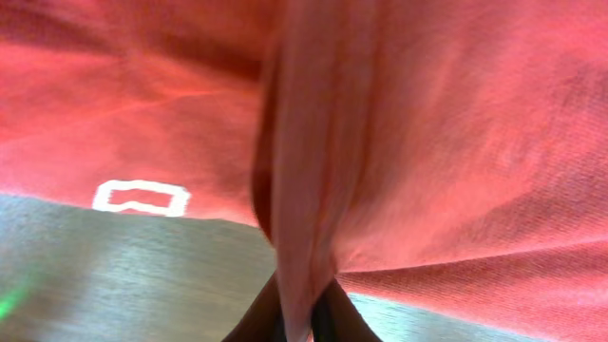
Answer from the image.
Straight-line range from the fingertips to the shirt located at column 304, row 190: 34 millimeters.
